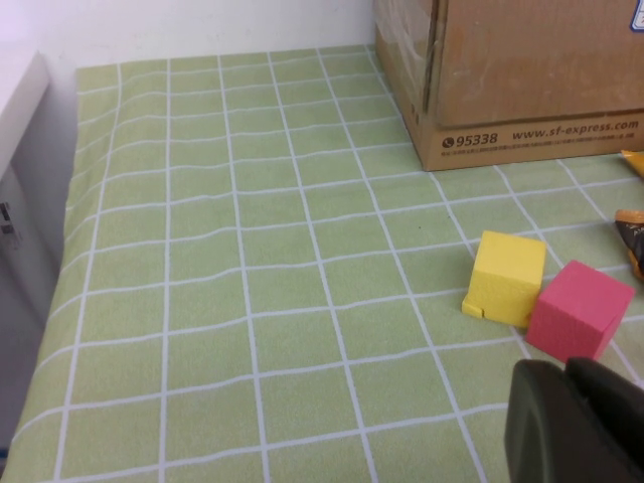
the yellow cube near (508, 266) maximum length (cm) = 5.1
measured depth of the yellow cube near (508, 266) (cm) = 34.6
